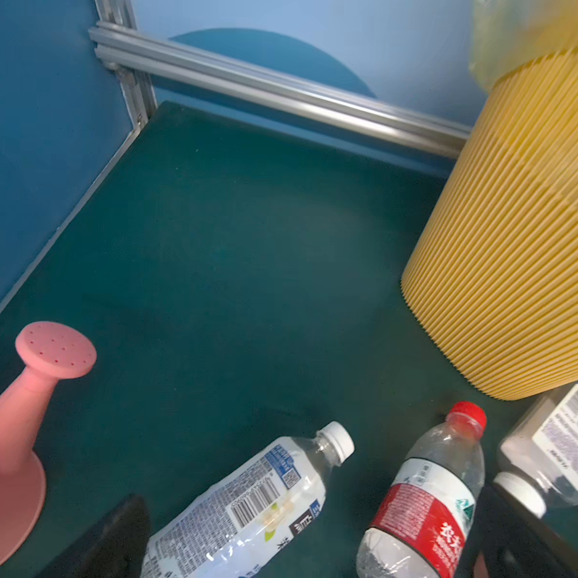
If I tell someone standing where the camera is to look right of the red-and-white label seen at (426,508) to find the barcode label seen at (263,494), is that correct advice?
no

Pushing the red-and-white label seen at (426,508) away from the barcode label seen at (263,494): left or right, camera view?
right

